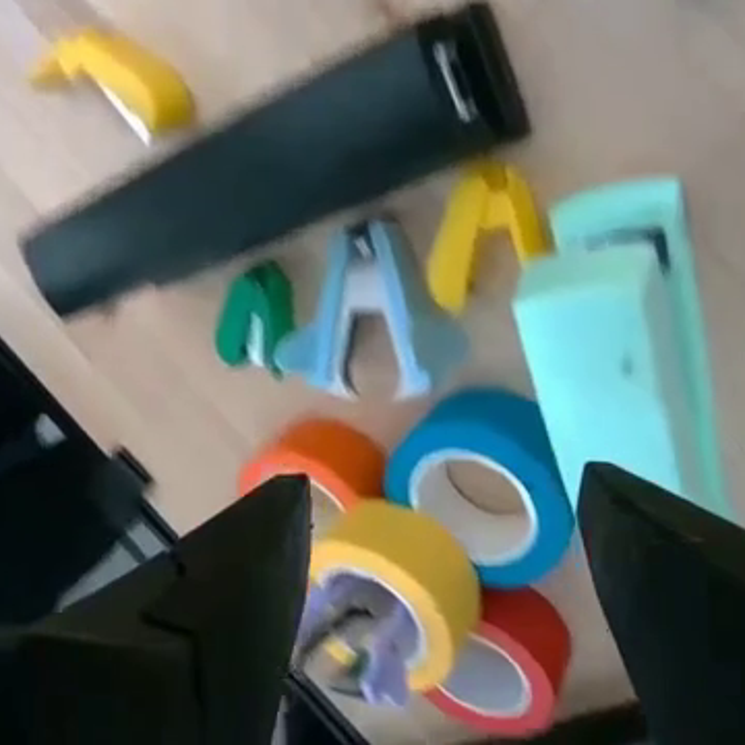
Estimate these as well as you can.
If this photo were cropped to just its left half, would most of the mint stapler at (623, 340) survive the crop?
A) no
B) yes
A) no

If the wrist turned the camera away from the mint stapler at (623, 340), would it be turning right or left?
A) right
B) left
B) left

